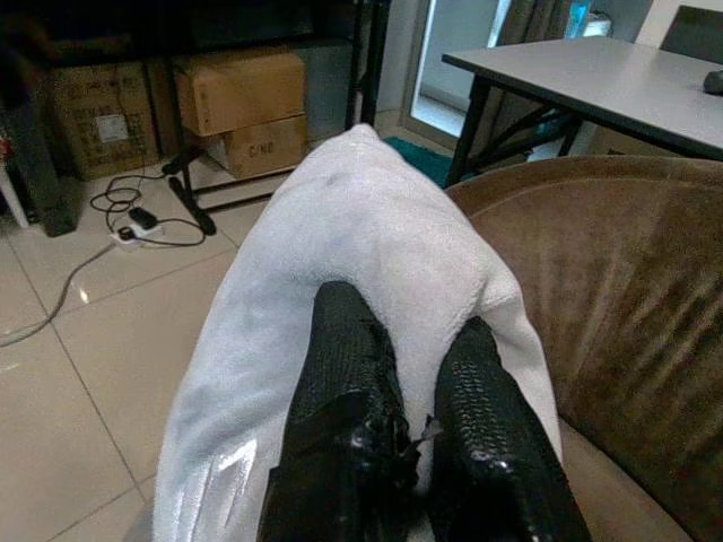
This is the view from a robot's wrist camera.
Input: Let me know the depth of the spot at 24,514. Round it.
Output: 84 centimeters
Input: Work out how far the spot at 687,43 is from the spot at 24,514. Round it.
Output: 174 centimeters
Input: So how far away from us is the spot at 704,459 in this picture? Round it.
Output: 52 centimeters
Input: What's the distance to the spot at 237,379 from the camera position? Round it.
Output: 11 centimeters
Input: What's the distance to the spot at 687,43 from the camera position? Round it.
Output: 111 centimeters
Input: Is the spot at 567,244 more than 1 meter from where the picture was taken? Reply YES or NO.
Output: NO
